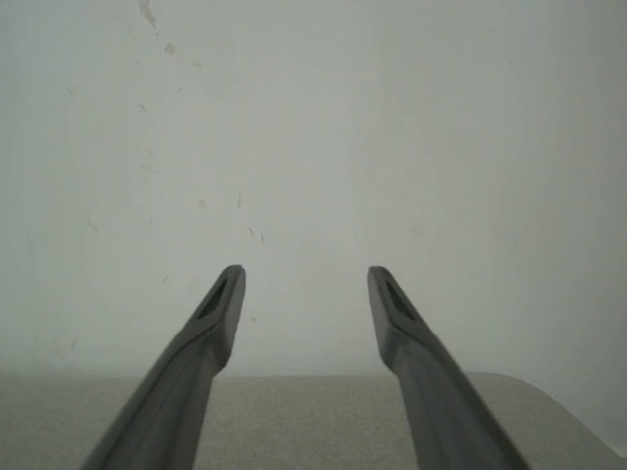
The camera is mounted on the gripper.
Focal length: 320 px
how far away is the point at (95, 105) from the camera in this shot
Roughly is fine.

Roughly 49 cm

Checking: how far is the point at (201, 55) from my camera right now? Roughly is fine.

Roughly 48 cm

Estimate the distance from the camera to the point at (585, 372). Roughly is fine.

Roughly 60 cm

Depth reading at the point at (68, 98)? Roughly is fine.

Roughly 49 cm

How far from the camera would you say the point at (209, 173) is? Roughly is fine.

Roughly 52 cm

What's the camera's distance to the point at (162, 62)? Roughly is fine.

Roughly 48 cm

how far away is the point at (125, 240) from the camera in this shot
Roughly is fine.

Roughly 55 cm

